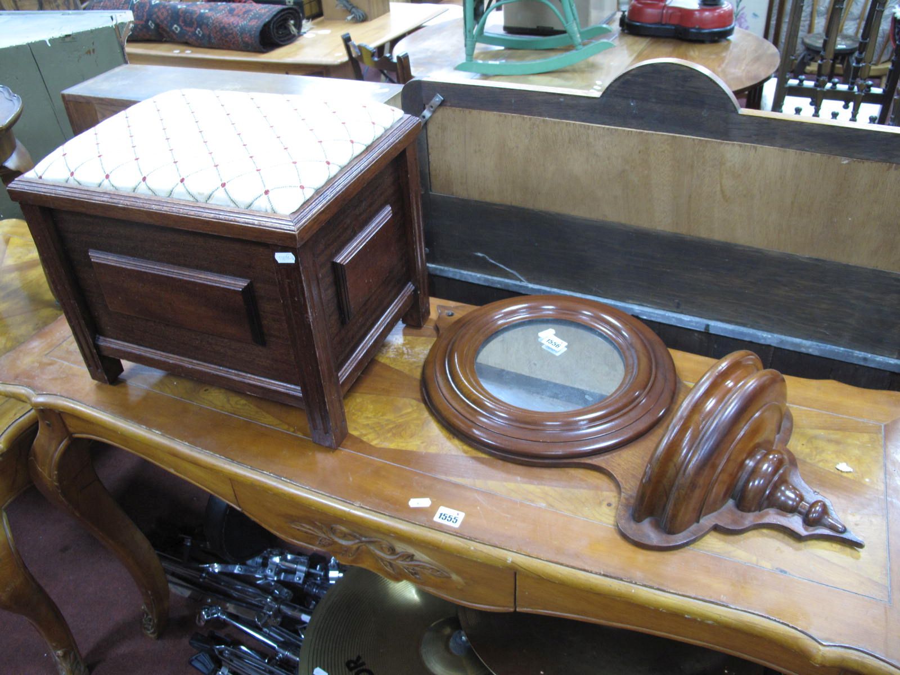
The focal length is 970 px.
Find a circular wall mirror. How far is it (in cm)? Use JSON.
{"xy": [548, 378], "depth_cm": 144.3}
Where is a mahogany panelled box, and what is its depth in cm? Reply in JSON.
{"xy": [237, 241], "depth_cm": 123.3}
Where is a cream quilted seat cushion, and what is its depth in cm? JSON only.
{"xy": [220, 148], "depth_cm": 128.5}
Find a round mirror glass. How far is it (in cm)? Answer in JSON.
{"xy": [549, 367], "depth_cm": 146.0}
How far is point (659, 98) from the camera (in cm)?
158.2
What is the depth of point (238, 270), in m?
1.263
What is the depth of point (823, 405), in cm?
141.5
